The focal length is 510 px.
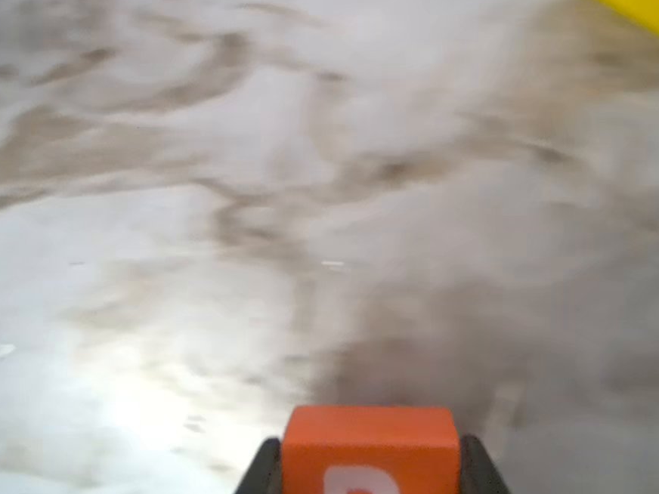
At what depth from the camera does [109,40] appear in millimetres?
113

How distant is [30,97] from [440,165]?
0.09 metres

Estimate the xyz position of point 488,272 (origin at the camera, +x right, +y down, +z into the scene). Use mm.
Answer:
(33, 4, 103)

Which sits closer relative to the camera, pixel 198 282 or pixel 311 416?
pixel 311 416

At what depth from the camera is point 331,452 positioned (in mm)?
85

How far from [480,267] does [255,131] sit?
5.4 centimetres

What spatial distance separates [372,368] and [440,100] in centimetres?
5.4

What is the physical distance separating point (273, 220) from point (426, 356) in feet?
0.14

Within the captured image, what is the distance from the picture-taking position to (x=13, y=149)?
0.397 ft

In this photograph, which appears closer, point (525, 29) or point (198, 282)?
point (525, 29)

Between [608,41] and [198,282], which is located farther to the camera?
[198,282]

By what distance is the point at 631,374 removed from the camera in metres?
0.10

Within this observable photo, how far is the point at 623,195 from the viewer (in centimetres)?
9.6

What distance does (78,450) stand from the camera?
0.412 feet

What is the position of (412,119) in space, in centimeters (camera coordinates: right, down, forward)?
(1.7, -2.5, 10.2)

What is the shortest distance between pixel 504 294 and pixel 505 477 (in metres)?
0.03

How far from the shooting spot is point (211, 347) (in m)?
0.12

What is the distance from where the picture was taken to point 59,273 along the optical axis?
122 millimetres

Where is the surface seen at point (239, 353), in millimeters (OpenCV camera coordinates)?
(-19, 20, 115)

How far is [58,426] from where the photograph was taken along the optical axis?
0.413ft
